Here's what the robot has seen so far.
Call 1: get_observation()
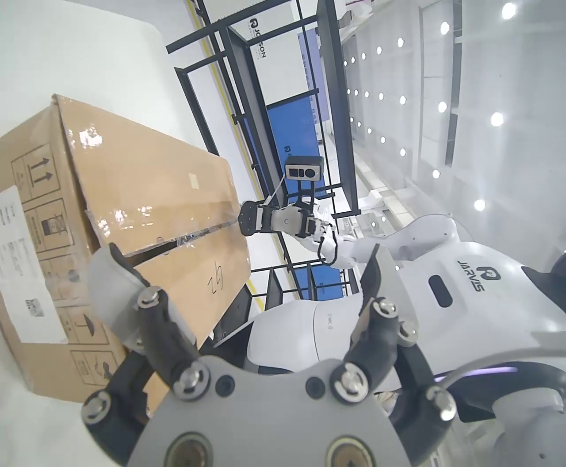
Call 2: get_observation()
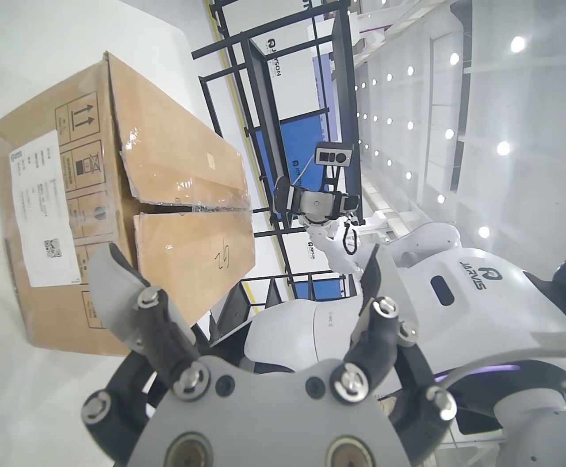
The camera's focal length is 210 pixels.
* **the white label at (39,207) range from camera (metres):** 0.17
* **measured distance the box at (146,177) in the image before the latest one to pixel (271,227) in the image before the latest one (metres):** 0.22
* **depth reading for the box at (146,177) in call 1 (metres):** 0.20
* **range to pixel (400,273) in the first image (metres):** 0.47
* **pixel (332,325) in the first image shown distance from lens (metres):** 0.47
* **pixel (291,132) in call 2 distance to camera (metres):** 2.86
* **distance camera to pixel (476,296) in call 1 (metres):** 0.32
